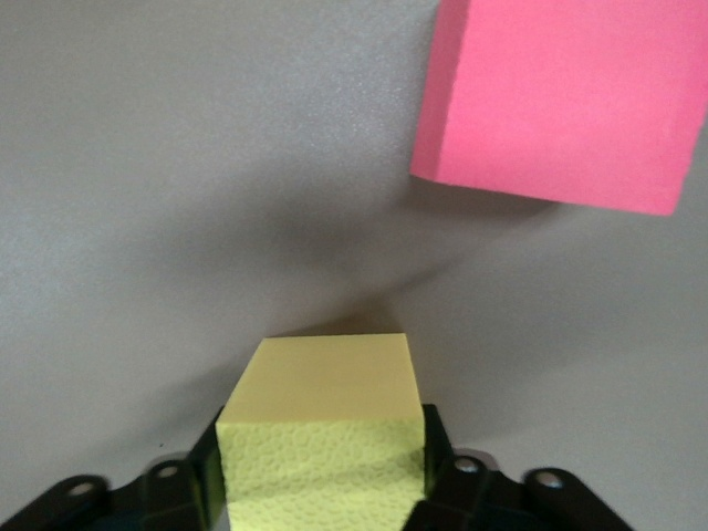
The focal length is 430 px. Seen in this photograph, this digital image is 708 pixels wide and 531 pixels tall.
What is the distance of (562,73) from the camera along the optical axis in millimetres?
100

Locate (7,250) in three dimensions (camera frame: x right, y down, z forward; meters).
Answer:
(-0.145, -0.007, 0.176)

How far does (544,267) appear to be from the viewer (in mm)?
174

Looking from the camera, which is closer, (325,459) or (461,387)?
(325,459)

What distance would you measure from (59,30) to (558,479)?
21.5 cm

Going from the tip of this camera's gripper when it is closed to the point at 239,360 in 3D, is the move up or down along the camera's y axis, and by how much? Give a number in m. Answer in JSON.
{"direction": "up", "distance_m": 0.019}

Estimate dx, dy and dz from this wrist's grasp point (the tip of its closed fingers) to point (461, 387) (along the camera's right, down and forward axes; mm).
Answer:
(57, -7, 25)

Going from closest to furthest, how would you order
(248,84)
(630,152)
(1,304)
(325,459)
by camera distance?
(630,152), (325,459), (248,84), (1,304)

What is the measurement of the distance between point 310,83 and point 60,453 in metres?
0.203

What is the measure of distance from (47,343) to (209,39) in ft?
0.479

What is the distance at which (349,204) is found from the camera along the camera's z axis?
0.554 ft

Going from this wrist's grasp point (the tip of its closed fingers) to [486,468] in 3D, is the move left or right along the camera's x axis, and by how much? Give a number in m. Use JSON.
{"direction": "right", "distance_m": 0.045}

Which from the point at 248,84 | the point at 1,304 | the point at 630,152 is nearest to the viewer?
the point at 630,152

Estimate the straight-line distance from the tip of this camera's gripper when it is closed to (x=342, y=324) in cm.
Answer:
4.0

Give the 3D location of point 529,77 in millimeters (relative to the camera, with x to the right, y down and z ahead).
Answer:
(41, -45, 101)

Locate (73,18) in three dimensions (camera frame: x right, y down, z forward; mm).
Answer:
(-102, -90, 154)

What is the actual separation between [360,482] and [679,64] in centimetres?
13.7

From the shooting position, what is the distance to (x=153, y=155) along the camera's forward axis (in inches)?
6.51

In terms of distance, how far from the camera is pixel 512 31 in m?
0.099

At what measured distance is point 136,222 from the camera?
0.172 meters

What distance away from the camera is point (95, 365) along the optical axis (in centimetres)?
18.8

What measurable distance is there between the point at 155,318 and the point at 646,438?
0.226 metres

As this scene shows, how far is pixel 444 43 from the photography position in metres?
0.125

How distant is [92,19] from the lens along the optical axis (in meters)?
0.154

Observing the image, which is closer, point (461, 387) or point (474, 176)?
point (474, 176)

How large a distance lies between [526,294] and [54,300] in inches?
7.84

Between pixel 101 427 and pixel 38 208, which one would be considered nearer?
pixel 38 208
